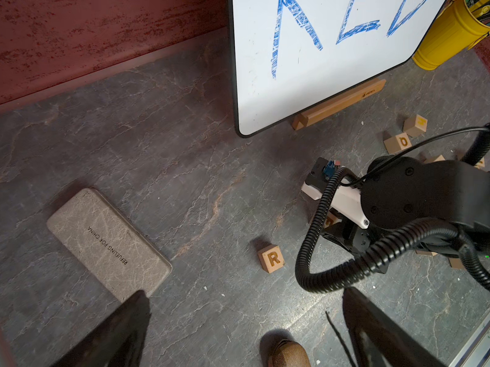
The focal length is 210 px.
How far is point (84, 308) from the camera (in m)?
0.281
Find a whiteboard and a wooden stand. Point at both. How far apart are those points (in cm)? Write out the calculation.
Whiteboard: at (310, 47), depth ≈ 26.6 cm
Wooden stand: at (344, 100), depth ≈ 36.7 cm
Gap in the image plane ≈ 9.6 cm
Depth gap = 36.7 - 26.6 = 10.1 cm
Distance = sqrt(gap in the image plane^2 + depth gap^2) = sqrt(9.6^2 + 10.1^2) = 13.9 cm
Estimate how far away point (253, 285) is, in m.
0.330
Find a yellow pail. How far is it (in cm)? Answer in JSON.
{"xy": [457, 31], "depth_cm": 42.3}
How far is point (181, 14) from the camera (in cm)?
36.4
